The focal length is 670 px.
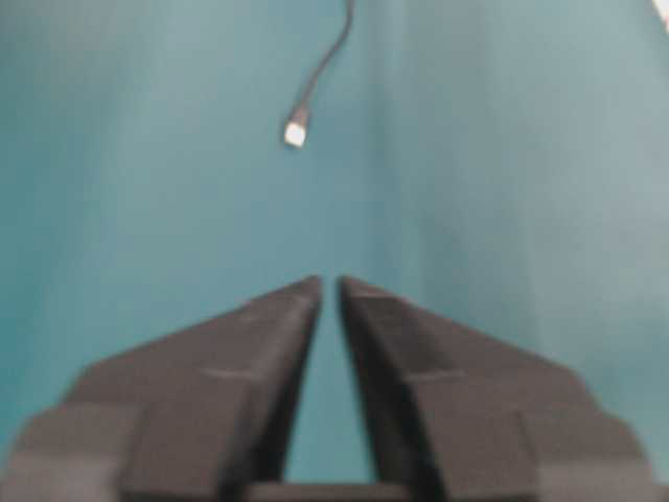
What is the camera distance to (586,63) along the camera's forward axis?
0.504m

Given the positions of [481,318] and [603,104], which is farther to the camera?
[603,104]

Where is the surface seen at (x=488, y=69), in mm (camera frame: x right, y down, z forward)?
(125, -134, 501)

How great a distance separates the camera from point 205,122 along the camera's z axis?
18.27 inches

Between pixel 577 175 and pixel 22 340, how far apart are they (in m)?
0.355

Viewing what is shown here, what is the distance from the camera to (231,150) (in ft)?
1.482

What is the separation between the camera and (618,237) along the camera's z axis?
40.8cm

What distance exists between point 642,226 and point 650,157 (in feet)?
0.202

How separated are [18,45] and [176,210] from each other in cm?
20.4

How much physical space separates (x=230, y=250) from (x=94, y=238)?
8.4cm

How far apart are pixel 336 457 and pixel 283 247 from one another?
0.130 m

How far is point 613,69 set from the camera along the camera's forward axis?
499 millimetres

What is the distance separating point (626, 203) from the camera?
0.423 metres

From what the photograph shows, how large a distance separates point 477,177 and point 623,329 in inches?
5.14

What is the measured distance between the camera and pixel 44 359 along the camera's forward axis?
1.188ft

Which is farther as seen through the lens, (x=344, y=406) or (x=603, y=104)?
(x=603, y=104)

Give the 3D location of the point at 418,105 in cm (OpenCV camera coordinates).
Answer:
(6.9, -10.2, 47.7)

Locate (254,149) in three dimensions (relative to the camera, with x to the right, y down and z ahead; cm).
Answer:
(-4.6, -6.7, 45.2)

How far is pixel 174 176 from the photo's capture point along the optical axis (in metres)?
0.436

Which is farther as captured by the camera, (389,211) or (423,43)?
(423,43)

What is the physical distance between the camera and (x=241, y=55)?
1.661 ft
